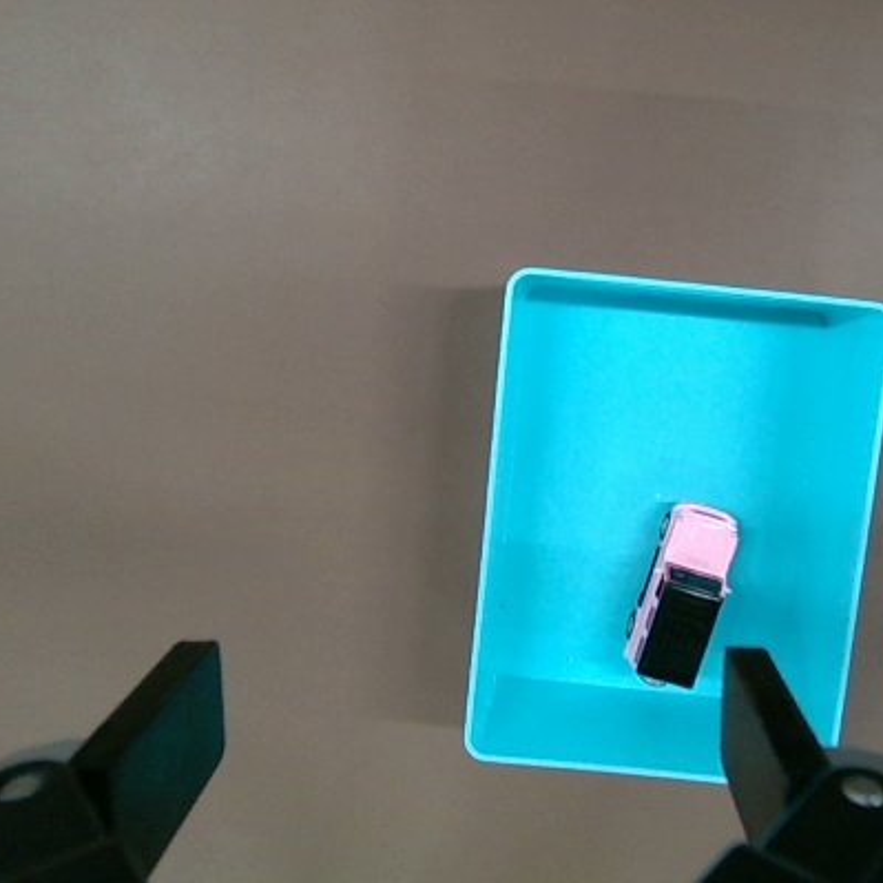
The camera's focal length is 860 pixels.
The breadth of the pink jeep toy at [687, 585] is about 0.05 meters.
